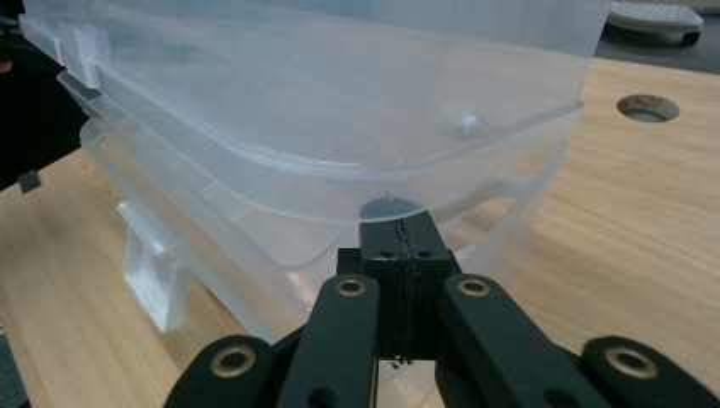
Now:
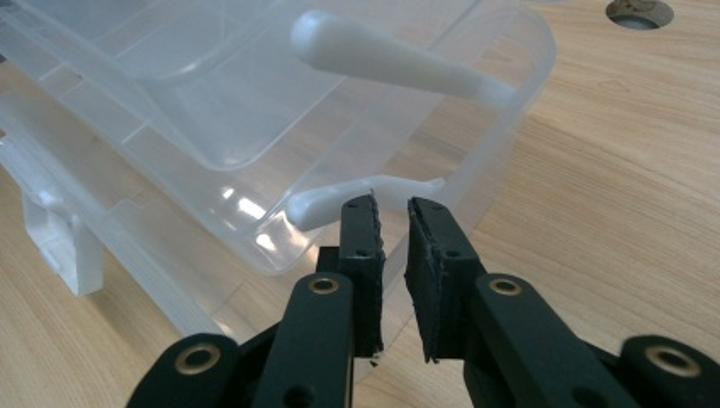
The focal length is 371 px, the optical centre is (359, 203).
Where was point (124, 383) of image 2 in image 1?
out of view
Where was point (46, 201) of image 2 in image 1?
[158, 250]
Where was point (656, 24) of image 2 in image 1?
[665, 117]
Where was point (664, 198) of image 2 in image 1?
[683, 272]
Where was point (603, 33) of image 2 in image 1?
[616, 124]
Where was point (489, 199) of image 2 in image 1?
[517, 267]
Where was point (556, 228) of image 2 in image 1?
[580, 295]
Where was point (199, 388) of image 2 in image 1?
on the gripper
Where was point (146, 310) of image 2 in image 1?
hidden
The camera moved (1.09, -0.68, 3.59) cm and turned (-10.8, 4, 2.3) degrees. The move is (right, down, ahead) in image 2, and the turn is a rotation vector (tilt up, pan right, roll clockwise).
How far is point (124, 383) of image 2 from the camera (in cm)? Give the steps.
Same point in image 1: out of view, so can't triangulate
Depth by eye: about 20.2 cm
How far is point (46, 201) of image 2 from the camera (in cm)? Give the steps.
Same point in image 1: (158, 250)
Lens distortion: small
Corrected for the turn = (158, 250) rotated by (10.8, -4, -2.3) degrees = (126, 189)
Disparity in x = 126 - 46 = 80 px
Pixels from centre = 126 - 359 = -233 px
Depth = (focal length * move right - pixels from centre * move ahead) / disparity = (371 * 1.09 - (-233) * 3.59) / 80 = (404.39 - (-836.47)) / 80 = 1240.86 / 80 = 15.5 cm
